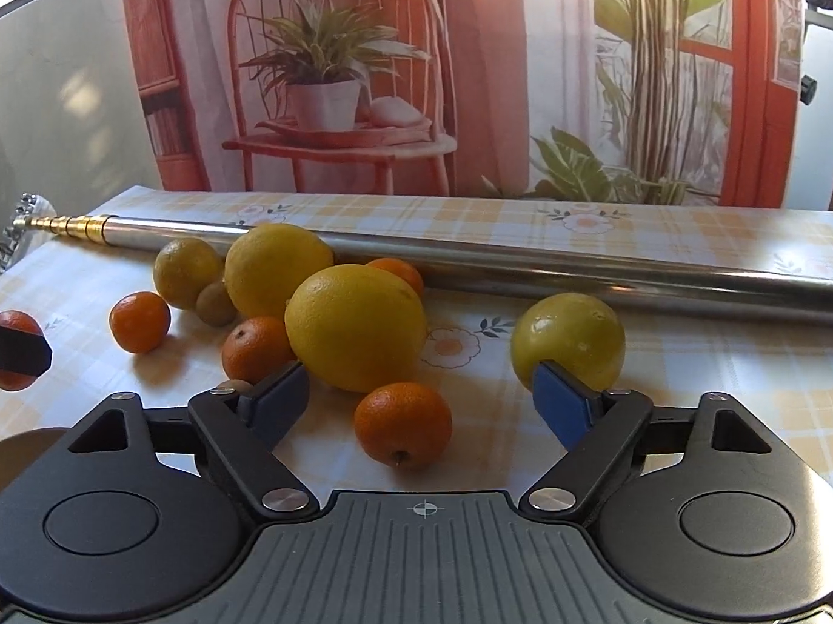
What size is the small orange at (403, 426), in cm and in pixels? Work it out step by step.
Actual size: about 3.5 cm
Edges: (354, 429), (452, 424)
Size in the image = sqrt((452 - 354)^2 + (429 - 424)^2) = 98 px
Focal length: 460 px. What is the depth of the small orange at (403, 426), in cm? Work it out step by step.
Distance = focal length * actual size / size in the image = 460 * 3.5 / 98 = 16.4 cm
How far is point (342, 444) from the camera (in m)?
0.176
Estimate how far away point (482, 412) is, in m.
0.185
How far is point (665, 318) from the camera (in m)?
0.216
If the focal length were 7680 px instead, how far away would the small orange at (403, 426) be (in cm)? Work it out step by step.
Distance = focal length * actual size / size in the image = 7680 * 3.5 / 98 = 274.3 cm
